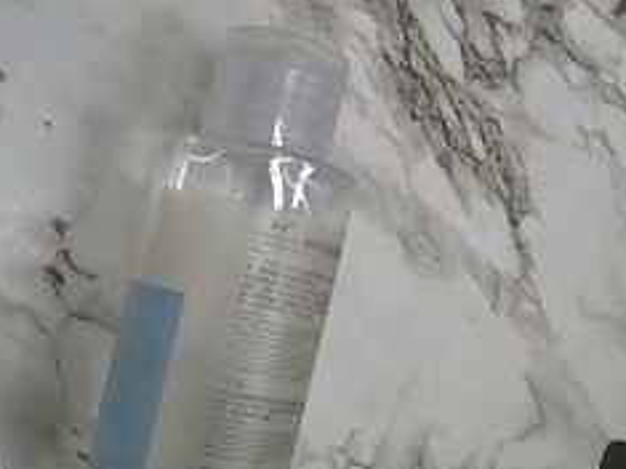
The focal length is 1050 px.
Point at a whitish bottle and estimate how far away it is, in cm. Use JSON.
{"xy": [222, 318], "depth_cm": 19.8}
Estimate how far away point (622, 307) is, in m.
0.324
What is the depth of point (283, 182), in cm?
20.3
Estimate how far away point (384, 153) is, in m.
0.261
